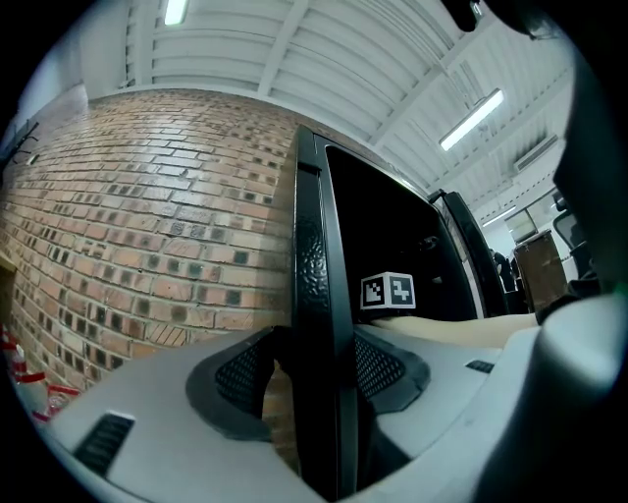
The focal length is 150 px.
point (237, 310) distance from lens: 35.0 centimetres.
depth at point (354, 134): 160.1 centimetres.
more distant of point (192, 174) / point (398, 168): Point (398, 168).
